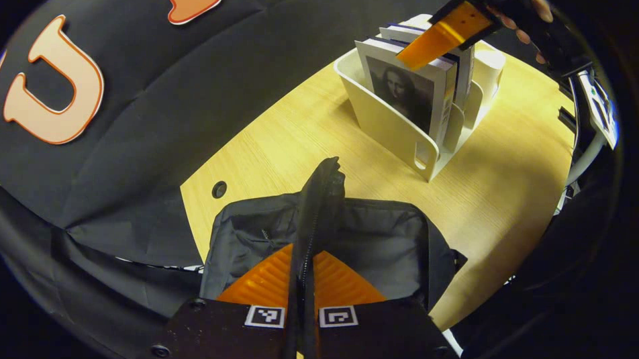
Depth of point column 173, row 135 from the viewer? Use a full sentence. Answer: Seen from the camera, point column 173, row 135 lies at a depth of 45.7cm.
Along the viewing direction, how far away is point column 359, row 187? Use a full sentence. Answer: Along the camera's viewing axis, point column 359, row 187 is 43.3cm out.
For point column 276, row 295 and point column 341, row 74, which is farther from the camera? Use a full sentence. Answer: Of point column 276, row 295 and point column 341, row 74, the one farther from the camera is point column 341, row 74.
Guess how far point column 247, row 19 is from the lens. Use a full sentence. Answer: Relative to the camera, point column 247, row 19 sits at a depth of 32.5cm.
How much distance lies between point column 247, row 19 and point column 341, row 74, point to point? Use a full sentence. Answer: The distance from point column 247, row 19 to point column 341, row 74 is 27.0cm.
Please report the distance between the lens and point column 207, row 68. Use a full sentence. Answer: The distance between the lens and point column 207, row 68 is 37.1cm.
